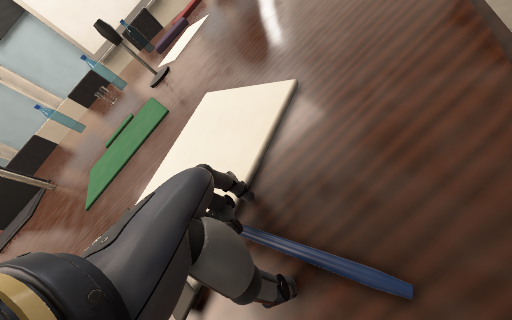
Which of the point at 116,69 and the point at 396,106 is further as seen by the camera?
the point at 116,69

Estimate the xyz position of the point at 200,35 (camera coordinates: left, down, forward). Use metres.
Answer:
(0.237, -0.531, 0.788)

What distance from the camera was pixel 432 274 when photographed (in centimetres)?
11.5

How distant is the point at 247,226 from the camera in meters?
0.196

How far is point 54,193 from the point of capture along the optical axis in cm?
89.2

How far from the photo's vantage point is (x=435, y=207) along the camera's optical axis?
12.9 cm

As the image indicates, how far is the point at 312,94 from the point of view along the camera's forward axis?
0.816 ft

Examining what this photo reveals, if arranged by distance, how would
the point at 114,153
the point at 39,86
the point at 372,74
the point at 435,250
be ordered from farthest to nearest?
the point at 39,86
the point at 114,153
the point at 372,74
the point at 435,250

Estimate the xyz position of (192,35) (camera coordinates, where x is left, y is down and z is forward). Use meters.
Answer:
(0.298, -0.584, 0.866)

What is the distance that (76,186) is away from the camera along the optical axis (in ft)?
2.360

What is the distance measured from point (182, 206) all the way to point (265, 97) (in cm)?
23.2

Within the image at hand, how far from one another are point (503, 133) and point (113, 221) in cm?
56.7

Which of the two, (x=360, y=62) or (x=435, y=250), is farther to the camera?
(x=360, y=62)

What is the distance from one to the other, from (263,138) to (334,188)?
10.9 centimetres

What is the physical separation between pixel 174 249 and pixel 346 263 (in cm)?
12.0

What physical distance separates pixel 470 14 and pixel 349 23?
133 millimetres

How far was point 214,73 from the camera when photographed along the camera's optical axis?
0.485 meters

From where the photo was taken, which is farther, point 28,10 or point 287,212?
point 28,10

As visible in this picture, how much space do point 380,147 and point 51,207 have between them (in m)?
1.178

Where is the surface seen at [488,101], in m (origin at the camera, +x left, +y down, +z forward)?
(-0.178, -0.045, 0.141)

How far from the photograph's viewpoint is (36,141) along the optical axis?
2099mm

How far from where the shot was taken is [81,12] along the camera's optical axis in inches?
98.86

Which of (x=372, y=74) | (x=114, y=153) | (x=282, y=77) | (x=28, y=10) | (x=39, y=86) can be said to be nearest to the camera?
(x=372, y=74)
